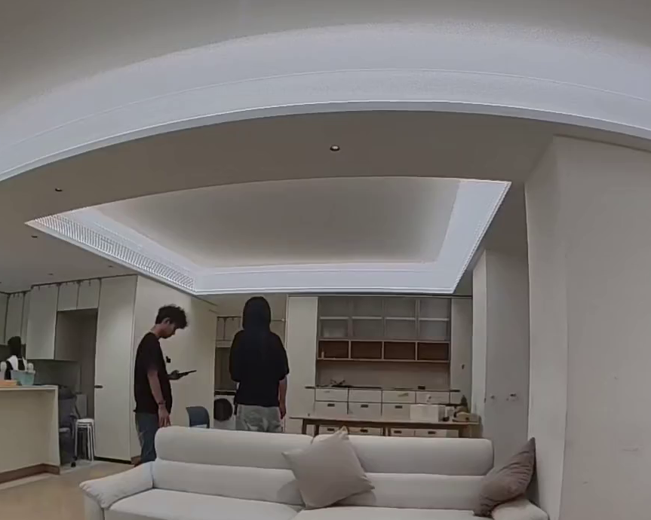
> between the spot at x=13, y=254 and the spot at x=487, y=57 which is further from camera
spot at x=13, y=254
> Depth reading at the spot at x=631, y=405 in feet?
5.1
> Need depth of the spot at x=145, y=485 from the camera. (in feet)
8.1
> Would you say the spot at x=170, y=283 or the spot at x=353, y=223 is farther from the camera?
spot at x=170, y=283
